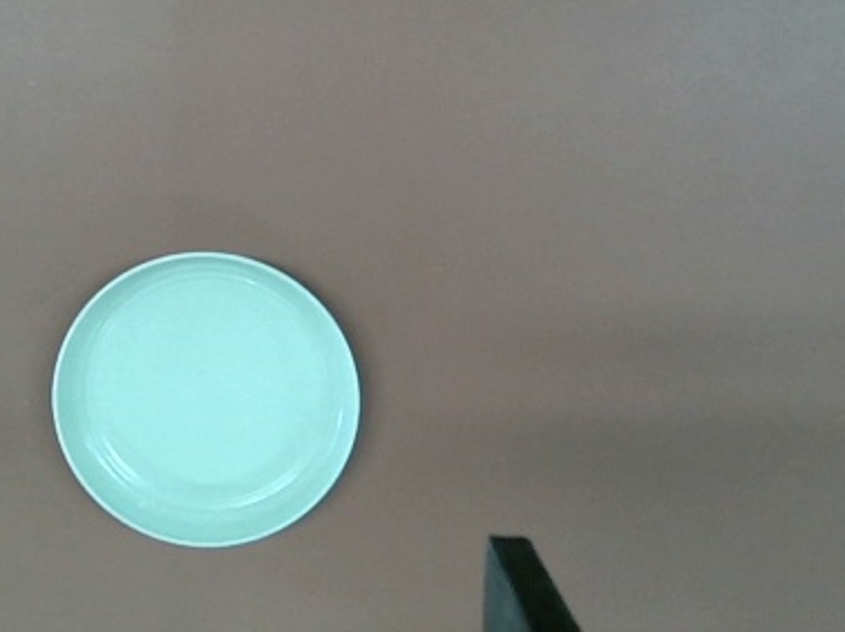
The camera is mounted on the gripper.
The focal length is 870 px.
Left or right of the gripper: the blue plate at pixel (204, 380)?
left
Please estimate how far the blue plate lies ahead of the gripper tips along its pointing axis. Answer in centimeters. Roughly is fine. Just the number.
41
